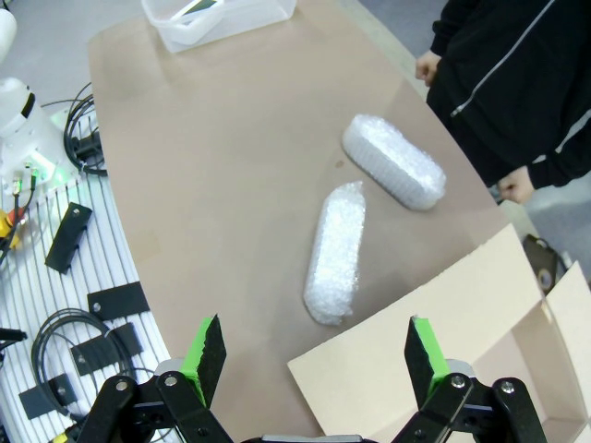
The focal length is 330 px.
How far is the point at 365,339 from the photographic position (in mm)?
324

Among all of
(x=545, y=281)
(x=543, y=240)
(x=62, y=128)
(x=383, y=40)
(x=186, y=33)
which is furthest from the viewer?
(x=383, y=40)

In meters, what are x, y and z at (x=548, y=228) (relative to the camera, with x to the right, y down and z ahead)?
(1.543, -0.001, 1.628)

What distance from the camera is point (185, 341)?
0.425 m

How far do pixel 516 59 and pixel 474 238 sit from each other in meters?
0.352

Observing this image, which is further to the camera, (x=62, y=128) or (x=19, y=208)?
(x=62, y=128)

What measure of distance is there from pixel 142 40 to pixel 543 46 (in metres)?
0.818

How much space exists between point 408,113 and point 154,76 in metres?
0.502

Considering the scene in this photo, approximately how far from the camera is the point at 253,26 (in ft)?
2.047

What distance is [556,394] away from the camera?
0.381 meters

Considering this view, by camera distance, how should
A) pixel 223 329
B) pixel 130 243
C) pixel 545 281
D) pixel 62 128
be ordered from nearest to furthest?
pixel 223 329 → pixel 130 243 → pixel 62 128 → pixel 545 281

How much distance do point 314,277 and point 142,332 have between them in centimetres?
36.8

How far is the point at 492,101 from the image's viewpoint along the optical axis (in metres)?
0.555

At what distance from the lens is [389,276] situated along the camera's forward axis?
479 millimetres

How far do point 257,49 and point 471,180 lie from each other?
49.3cm

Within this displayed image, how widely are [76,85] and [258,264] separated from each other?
1.971 m

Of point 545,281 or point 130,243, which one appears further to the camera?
point 545,281

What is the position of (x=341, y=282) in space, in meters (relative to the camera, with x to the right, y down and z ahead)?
(0.054, 0.064, 0.389)

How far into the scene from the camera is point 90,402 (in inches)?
19.34

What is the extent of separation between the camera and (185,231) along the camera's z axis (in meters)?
0.478

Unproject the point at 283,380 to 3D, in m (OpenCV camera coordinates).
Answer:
(-0.016, 0.204, 0.418)

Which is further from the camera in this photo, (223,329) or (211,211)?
(211,211)

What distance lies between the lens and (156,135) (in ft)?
1.740
